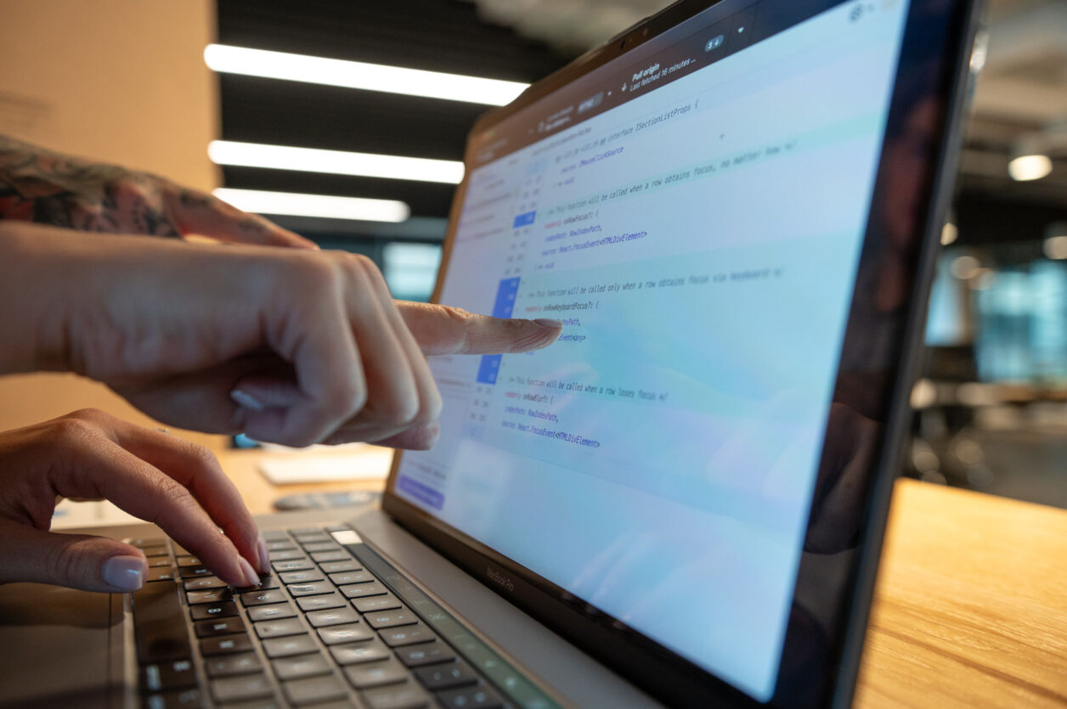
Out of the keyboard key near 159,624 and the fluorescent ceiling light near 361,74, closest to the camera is the keyboard key.
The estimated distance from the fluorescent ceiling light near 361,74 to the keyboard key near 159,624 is 323.4 cm.
